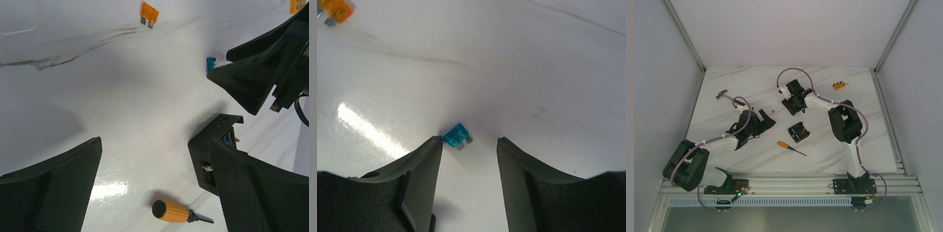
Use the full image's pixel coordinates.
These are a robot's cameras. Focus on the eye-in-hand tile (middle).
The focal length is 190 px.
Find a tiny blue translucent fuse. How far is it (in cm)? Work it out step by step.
Position in the image: (456, 136)
Opposite edges: (450, 145), (467, 131)
Size in pixels = sqrt((467 - 450)^2 + (145 - 131)^2) = 22 px
Real size: about 1.8 cm
Depth = focal length * real size / size in pixels = 190 * 1.8 / 22 = 15.5 cm
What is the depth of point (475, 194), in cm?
17.5
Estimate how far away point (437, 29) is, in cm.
12.4
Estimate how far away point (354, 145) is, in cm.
14.9
